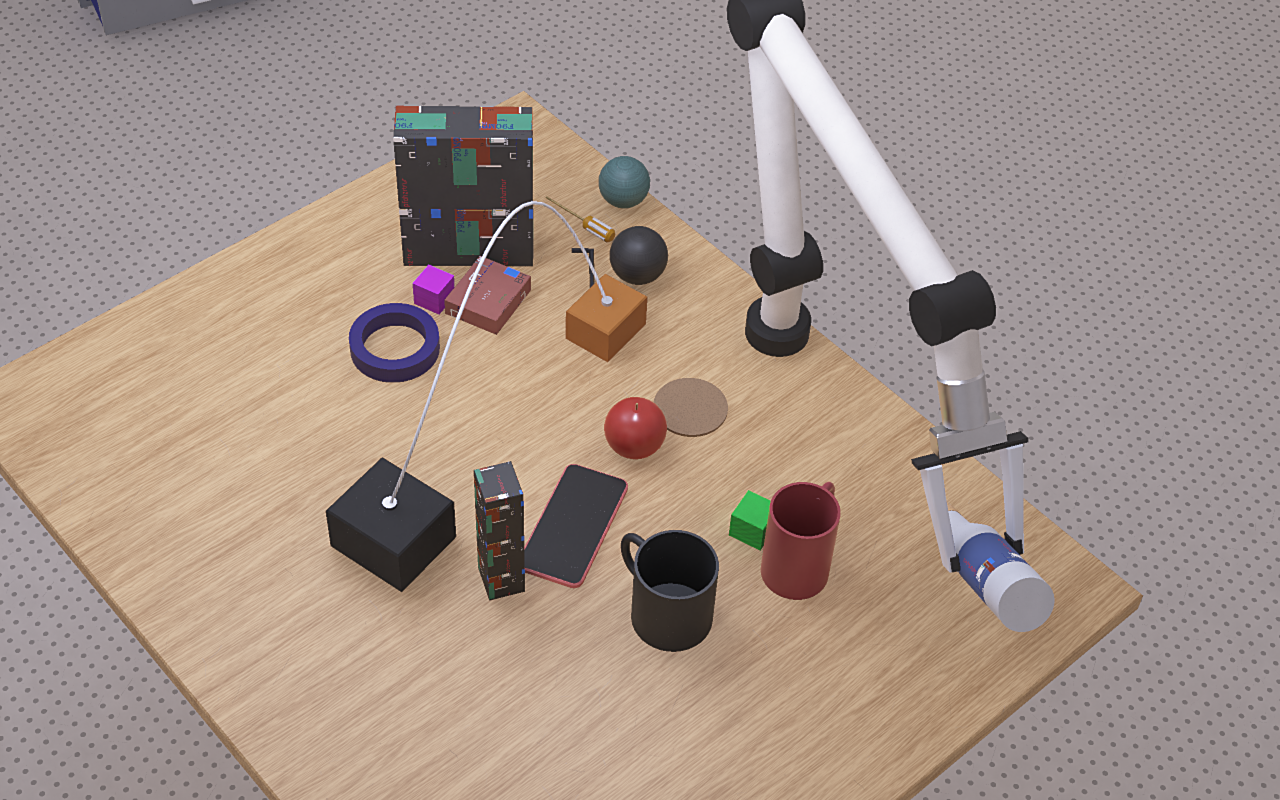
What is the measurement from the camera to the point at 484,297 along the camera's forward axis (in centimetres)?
231.6

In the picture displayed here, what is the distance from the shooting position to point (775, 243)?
7.213 ft

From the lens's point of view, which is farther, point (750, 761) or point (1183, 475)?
point (1183, 475)

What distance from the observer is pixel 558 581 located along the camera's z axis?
6.807 feet

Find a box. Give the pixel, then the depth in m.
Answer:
(464,184), 2.279 m

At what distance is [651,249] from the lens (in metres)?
2.325

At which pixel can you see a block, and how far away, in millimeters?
(750, 520), 2095 millimeters

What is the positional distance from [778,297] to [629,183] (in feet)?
0.939

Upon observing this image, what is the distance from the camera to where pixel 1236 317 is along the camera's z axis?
11.209 ft

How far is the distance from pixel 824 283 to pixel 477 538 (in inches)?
59.94

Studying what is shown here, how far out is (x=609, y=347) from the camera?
227.0cm

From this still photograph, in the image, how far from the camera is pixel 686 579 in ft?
6.790

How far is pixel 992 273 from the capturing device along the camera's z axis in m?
3.465

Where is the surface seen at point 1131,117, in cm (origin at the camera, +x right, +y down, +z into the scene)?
(96.5, -55.5, 375.8)

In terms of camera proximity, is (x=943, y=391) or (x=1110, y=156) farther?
(x=1110, y=156)

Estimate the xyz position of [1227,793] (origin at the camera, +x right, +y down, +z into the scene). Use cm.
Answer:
(85.8, 57.5, 279.3)

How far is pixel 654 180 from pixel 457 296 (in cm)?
133.0

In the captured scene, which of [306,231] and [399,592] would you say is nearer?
[399,592]

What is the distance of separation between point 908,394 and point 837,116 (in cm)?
133.4
